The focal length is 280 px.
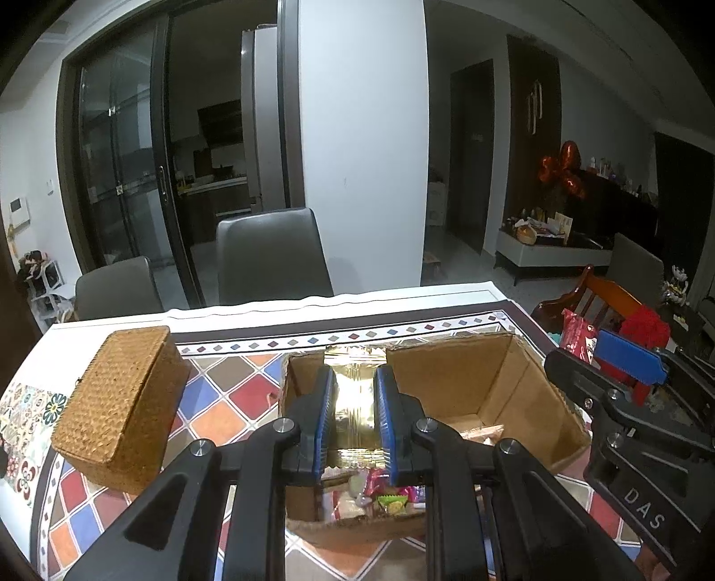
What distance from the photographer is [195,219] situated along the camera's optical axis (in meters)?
2.902

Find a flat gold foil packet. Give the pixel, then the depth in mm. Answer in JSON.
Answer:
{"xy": [355, 393], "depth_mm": 111}

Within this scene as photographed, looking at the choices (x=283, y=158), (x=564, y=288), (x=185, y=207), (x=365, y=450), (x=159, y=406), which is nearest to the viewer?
(x=365, y=450)

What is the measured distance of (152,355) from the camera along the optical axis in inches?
12.23

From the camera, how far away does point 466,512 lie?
4.4 cm

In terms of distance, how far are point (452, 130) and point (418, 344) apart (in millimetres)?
3554

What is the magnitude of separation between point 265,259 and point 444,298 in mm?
625

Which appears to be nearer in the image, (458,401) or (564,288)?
(458,401)

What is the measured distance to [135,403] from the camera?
0.794ft

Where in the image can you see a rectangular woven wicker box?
(120, 402)

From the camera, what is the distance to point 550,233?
6.283ft

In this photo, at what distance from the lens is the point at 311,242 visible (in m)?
0.945

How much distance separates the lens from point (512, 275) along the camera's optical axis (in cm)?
220.3

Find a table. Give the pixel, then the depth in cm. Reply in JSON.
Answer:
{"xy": [233, 402], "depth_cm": 36.4}

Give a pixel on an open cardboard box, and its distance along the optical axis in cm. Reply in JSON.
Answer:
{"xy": [527, 380], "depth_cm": 22.8}

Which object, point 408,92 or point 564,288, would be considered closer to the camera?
point 408,92

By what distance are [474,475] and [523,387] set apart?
8.86 inches

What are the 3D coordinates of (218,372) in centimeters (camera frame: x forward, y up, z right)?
(41.4, -11.5, -23.0)

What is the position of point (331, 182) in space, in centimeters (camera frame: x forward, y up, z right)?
(117.1, 55.8, -10.3)

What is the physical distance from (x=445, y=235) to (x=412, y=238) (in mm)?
2035

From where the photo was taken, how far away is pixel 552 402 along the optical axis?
0.621 feet
